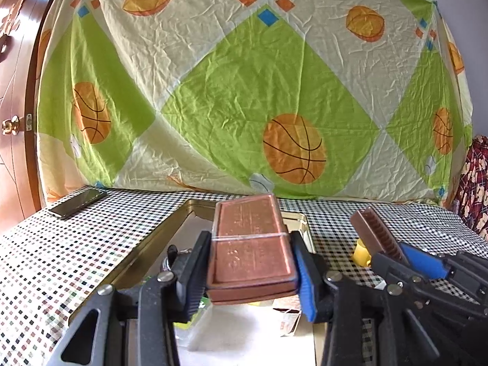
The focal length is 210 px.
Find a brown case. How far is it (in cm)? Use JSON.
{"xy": [251, 251], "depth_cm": 10.2}
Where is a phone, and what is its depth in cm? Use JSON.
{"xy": [78, 203], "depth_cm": 35.9}
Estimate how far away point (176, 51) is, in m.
0.375
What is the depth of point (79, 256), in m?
0.221
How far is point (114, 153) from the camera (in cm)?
43.7
